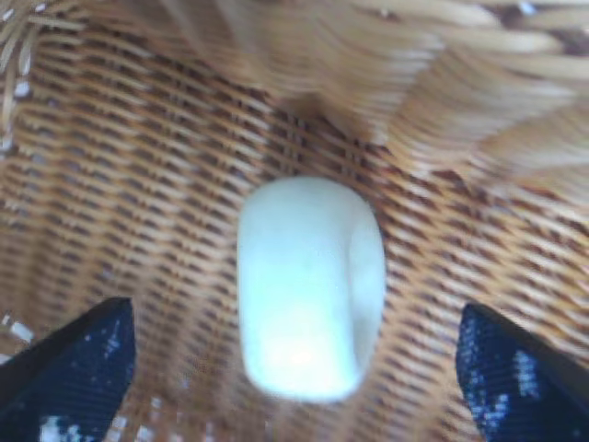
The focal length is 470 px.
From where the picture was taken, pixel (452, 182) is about 5.9 inches away.
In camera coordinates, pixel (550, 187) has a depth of 5.3 inches.
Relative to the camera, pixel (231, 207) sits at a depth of 6.3 inches.
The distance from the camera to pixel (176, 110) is 6.2 inches.
